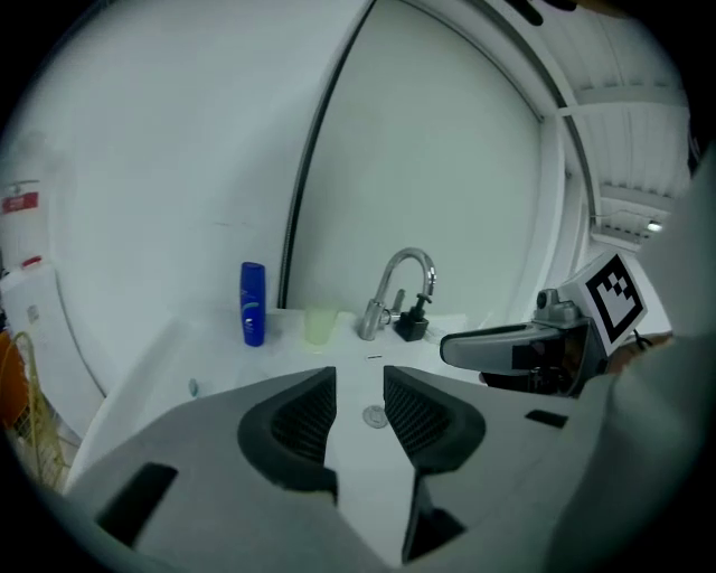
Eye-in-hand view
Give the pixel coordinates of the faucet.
[397, 294]
